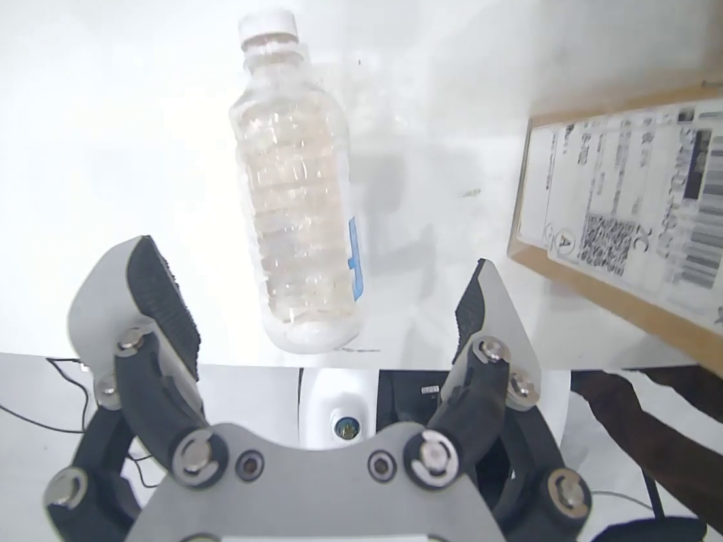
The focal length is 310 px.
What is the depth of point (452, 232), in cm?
22.7
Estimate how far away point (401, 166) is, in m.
0.21
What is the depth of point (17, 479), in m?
1.06
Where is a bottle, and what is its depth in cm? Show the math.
Position in the image: (298, 192)
Edges: (272, 9), (321, 353)
Apparent size = √((321 − 272)² + (353 − 9)²) = 347 px
Actual size ≈ 17.9 cm
Depth = focal length × actual size ÷ apparent size = 310 × 17.9 ÷ 347 = 16.0 cm
